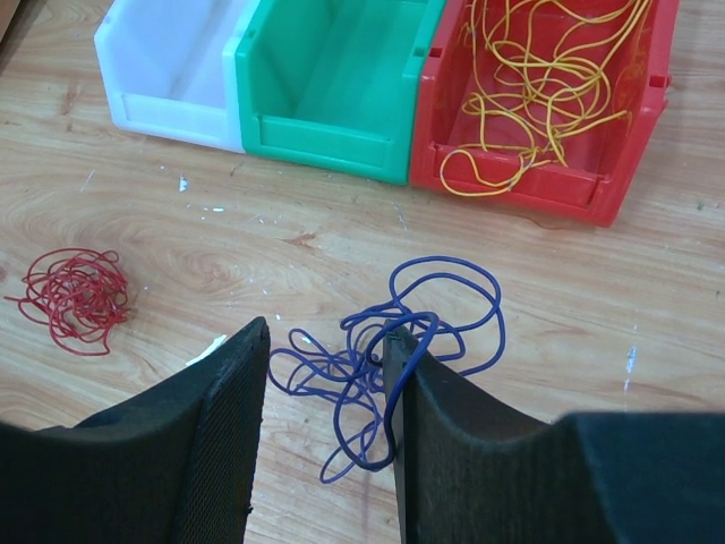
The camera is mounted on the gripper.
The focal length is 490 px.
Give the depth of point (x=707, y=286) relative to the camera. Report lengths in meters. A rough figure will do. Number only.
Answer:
0.28
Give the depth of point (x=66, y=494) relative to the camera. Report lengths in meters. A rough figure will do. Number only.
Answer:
0.04
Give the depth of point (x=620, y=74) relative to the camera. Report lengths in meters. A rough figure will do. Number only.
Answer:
0.30
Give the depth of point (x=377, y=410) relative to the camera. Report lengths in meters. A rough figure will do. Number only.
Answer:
0.30
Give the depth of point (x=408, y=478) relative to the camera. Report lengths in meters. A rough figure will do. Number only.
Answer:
0.09
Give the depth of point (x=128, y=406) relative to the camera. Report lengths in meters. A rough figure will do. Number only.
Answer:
0.08
